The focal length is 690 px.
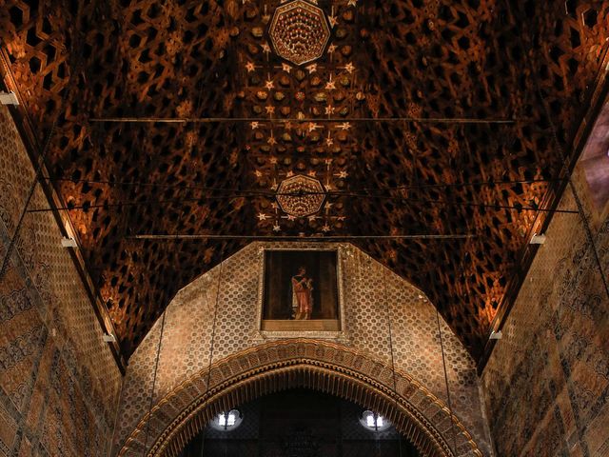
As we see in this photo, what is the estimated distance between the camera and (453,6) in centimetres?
796

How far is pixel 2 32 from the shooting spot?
244 inches

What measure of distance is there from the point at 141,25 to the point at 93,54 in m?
0.80

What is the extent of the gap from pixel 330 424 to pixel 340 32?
819 cm

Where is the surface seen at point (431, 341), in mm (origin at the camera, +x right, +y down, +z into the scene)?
(2063, 1831, 11133)

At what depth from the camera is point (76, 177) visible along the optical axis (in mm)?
8055

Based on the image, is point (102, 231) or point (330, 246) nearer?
point (102, 231)

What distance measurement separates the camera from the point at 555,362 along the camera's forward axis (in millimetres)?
7801

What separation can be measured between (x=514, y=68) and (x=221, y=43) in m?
3.90

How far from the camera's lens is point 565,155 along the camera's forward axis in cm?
720

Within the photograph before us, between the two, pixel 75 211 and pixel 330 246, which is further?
pixel 330 246

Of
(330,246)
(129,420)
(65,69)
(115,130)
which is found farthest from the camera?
(330,246)

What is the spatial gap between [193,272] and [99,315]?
8.52 feet

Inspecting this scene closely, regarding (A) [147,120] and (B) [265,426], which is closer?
(A) [147,120]

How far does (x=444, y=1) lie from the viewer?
8.01m

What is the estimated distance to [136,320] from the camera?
1071cm

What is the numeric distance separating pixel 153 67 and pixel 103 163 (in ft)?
4.42

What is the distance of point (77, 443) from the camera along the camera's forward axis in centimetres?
871

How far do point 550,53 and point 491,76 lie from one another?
1.12m

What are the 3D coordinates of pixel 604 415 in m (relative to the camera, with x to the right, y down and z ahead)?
(2.86, 1.78, 6.54)

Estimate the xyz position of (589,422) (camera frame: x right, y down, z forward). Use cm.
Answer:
(287, 195, 690)

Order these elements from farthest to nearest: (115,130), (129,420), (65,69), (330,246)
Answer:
(330,246) > (129,420) > (115,130) > (65,69)

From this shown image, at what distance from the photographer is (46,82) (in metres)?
6.99
